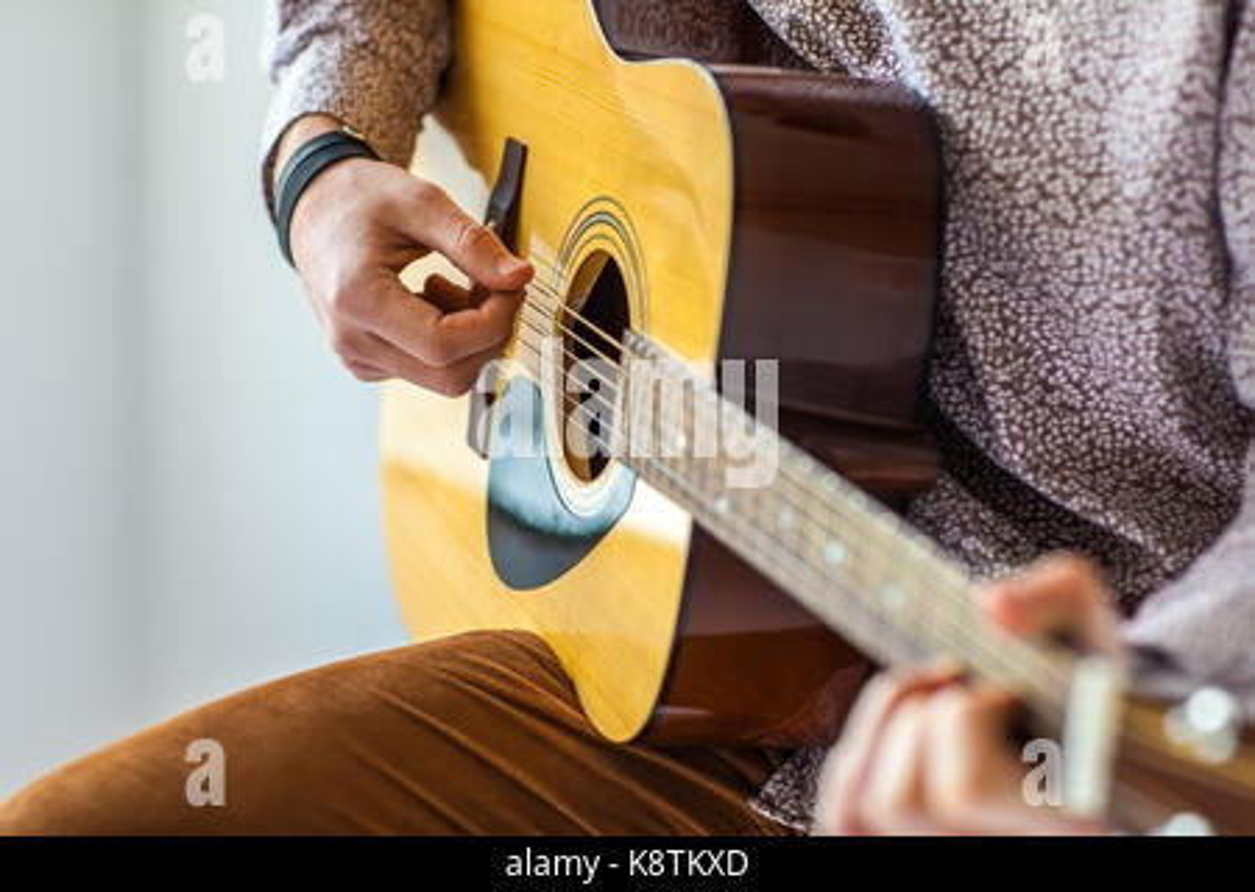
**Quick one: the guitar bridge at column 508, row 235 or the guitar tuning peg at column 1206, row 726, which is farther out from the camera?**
It's the guitar bridge.

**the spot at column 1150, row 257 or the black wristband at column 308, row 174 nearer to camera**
The closer one is the spot at column 1150, row 257.

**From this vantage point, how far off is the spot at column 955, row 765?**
Somewhere near 67.9 cm.

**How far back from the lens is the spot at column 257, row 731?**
104.0 cm.

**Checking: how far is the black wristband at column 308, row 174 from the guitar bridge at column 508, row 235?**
Roughly 12.8 cm.

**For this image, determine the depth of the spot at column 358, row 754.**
Depth: 104.4 cm.

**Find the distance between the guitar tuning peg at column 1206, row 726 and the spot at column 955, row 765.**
About 8.3 cm apart.

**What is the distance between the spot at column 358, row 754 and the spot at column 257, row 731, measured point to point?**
Best guess: 5.1 cm.

